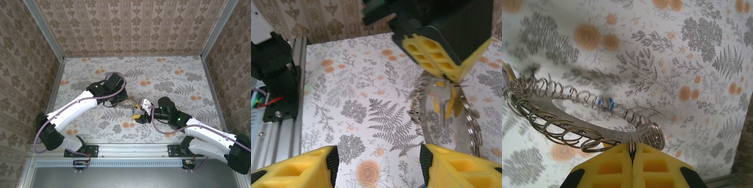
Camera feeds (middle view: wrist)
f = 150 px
Point column 368, row 180 is at a depth of 252 mm.
Comparing point column 272, row 74 with point column 442, row 152, the object at greater depth is point column 272, row 74.
When point column 263, row 140 and point column 469, row 80 are compared by distance to the camera, the closer is point column 263, row 140.
Point column 381, row 71 is at a depth of 453 mm.
The actual distance between point column 368, row 180 and point column 469, row 80 is close to 366 mm.
From the lens, point column 455, row 54 is about 99 mm away.
